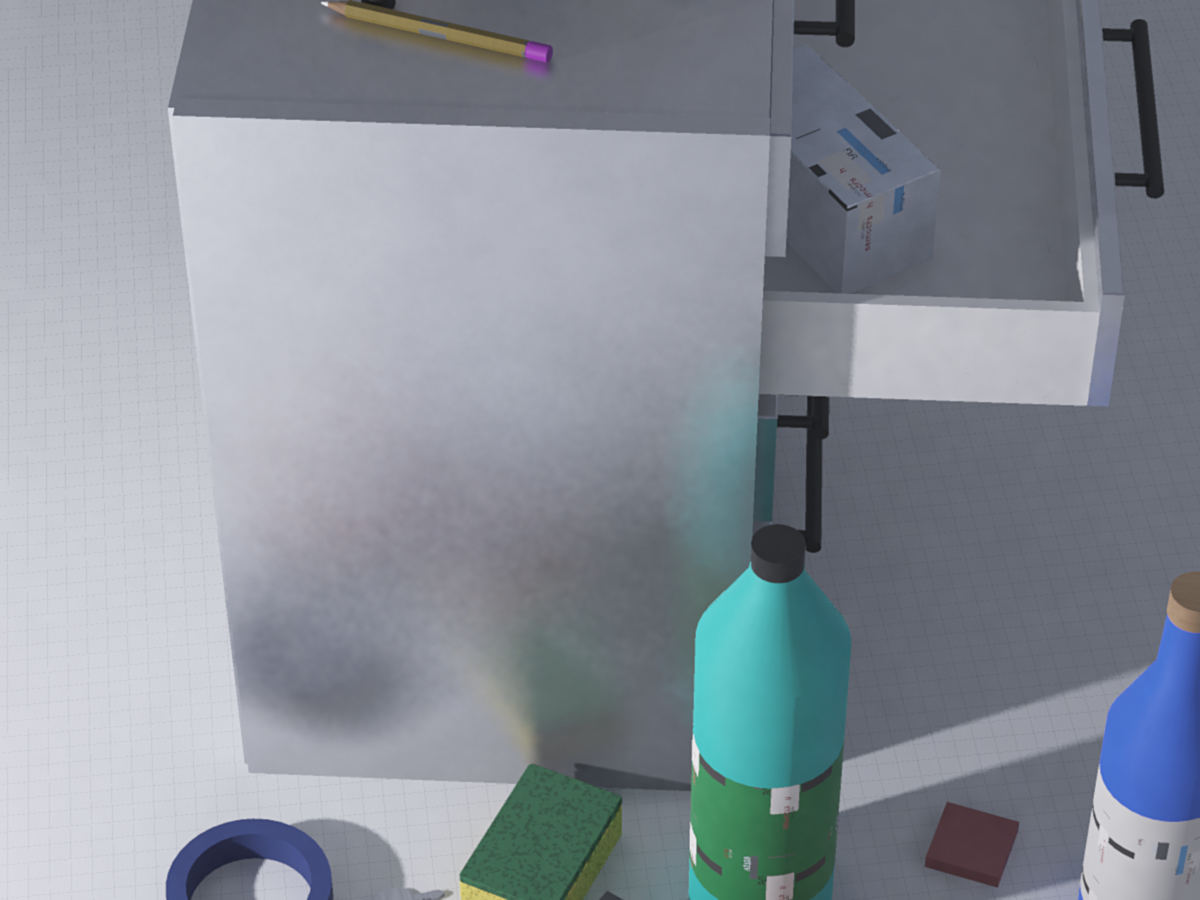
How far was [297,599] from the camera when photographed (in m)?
2.01

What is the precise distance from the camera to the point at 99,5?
2.70 meters

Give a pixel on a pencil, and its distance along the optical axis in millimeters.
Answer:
(443, 30), 1794 millimeters

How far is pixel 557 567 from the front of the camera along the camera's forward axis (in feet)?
6.49

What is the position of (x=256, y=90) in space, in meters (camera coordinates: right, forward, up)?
(-0.181, 1.769, 0.189)

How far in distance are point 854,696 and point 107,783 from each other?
48.1 cm

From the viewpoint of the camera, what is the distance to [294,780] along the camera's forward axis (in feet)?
6.97

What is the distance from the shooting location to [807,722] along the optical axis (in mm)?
1884

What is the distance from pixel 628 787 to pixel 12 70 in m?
0.87

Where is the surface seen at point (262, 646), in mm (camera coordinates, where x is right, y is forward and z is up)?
(-205, 2043, -119)

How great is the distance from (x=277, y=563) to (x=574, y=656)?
0.19 metres

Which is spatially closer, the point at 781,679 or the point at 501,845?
the point at 781,679

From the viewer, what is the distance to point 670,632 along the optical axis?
201.4 cm

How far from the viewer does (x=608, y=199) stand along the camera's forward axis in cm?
177.8

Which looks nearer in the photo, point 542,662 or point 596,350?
point 596,350

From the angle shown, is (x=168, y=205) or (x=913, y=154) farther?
(x=168, y=205)

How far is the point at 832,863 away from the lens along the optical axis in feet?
6.60

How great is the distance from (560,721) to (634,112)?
0.47 m

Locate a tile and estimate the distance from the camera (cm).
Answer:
(972,844), 207.4 cm
